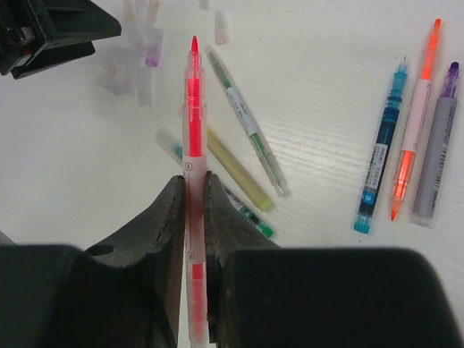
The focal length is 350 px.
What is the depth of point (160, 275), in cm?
5.6
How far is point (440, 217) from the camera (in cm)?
21.1
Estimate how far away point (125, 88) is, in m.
0.38
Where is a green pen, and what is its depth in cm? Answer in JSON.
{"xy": [266, 158], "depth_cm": 27.0}
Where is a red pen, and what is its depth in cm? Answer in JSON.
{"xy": [193, 108], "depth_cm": 13.9}
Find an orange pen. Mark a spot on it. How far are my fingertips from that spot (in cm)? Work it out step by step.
Where the fingertips would meet: at (195, 183), depth ≈ 14.9 cm
Orange pen: at (416, 118), depth ≈ 22.4 cm
Ahead = object depth - fingertip depth = 22.4 - 14.9 = 7.5 cm
Right of the fingertips ≈ 13.9 cm
Down from the fingertips ≈ -3.2 cm
Straight-line distance = √(ahead² + right² + down²) = √(7.5² + 13.9² + (-3.2)²) = 16.1 cm
